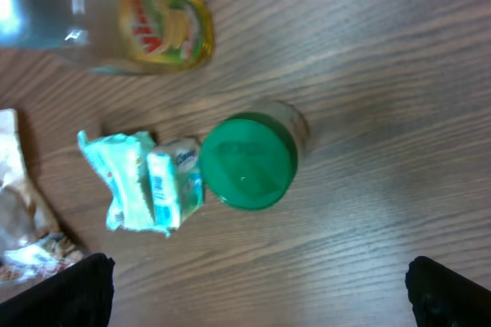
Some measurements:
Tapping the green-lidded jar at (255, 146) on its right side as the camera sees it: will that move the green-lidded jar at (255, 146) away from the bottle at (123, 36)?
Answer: no
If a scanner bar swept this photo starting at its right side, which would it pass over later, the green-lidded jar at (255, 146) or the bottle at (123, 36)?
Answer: the bottle
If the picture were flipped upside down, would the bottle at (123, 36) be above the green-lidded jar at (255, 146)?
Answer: no
